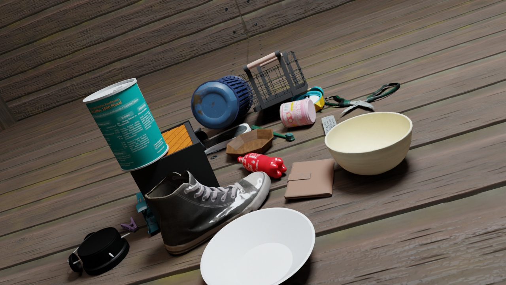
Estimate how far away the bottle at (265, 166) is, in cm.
79.1
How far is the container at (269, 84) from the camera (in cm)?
109.1
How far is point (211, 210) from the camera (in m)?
0.622
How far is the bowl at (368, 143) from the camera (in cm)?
65.9
